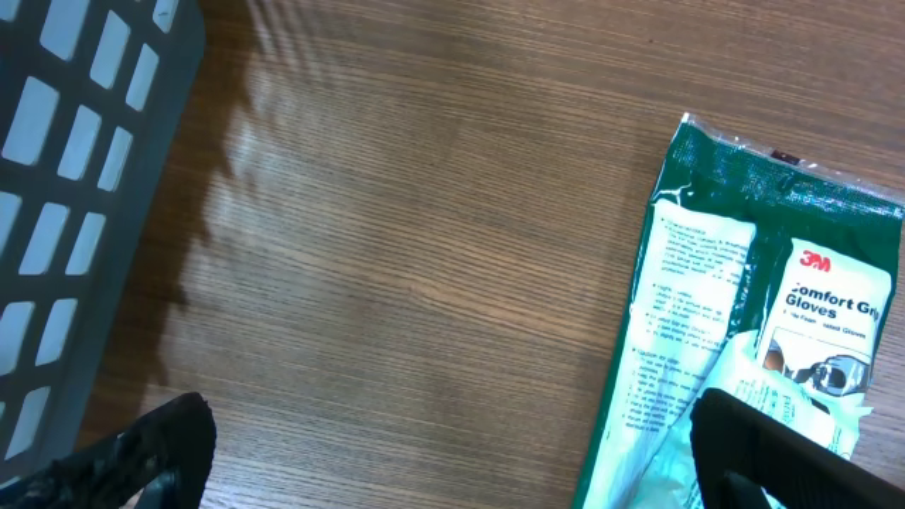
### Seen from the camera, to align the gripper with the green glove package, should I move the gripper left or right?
Right

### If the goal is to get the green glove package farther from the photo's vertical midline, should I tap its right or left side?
Left

